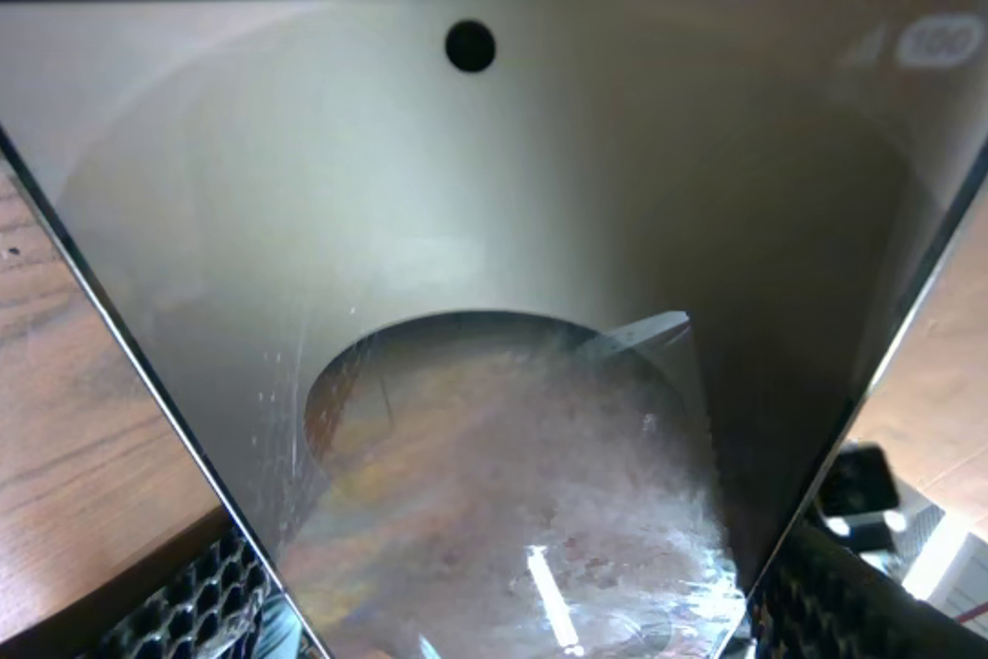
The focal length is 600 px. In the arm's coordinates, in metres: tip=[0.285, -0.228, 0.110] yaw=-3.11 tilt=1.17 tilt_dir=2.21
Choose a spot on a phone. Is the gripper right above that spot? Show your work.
Phone: at (504, 249)
Going straight down, the gripper lands at: (12, 140)
Error right in the image: about 0.024 m
Error up in the image: about 0.045 m (as if seen from straight overhead; perspective puts the point's pixel below the landing spot)
Image right, in the arm's axes = (cos(yaw), sin(yaw)) = (cos(-3.11), sin(-3.11)) = (-1.000, -0.032)
Image up, in the arm's axes = (-sin(yaw), cos(yaw)) = (0.032, -1.000)
Move = error right * image right + error up * image up = 0.024 * (-1.000, -0.032) + 0.045 * (0.032, -1.000) = (-0.023, -0.046) m
Goal = tip + move = (0.285, -0.228) + (-0.023, -0.046) = (0.262, -0.274) m
Length of the move = sqrt((-0.023)^2 + (-0.046)^2) = 0.051 m
Lined up (within 0.02 m)? 0.051 >= 0.02, so no
